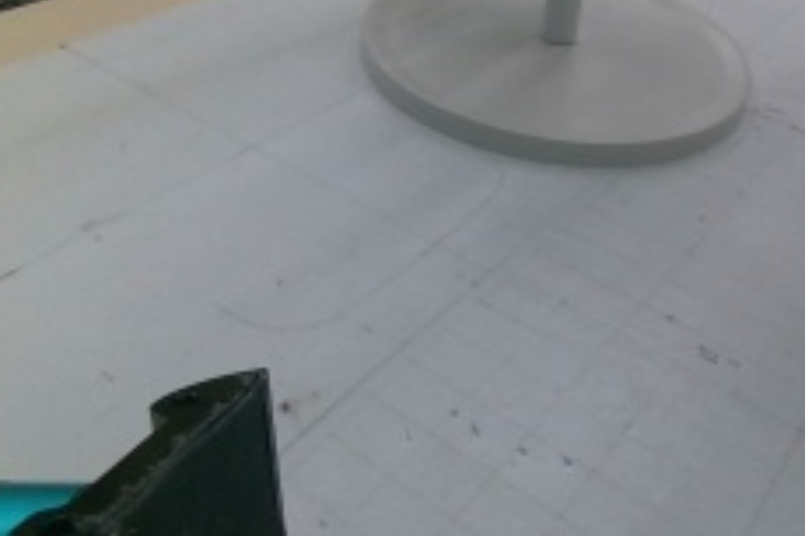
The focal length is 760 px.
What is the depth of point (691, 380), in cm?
26.2
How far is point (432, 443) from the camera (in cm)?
23.1
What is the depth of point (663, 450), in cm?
24.0
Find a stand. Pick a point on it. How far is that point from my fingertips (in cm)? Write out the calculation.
Where the fingertips would meet: pixel (590, 413), depth ≈ 11.2 cm
Stand: pixel (551, 57), depth ≈ 38.9 cm
Forward = object depth - fingertip depth = 38.9 - 11.2 = 27.7 cm
Right of the fingertips ≈ 0.7 cm
Down from the fingertips ≈ -16.6 cm
Straight-line distance = sqrt(forward^2 + right^2 + down^2) = sqrt(27.7^2 + 0.7^2 + (-16.6)^2) = 32.3 cm
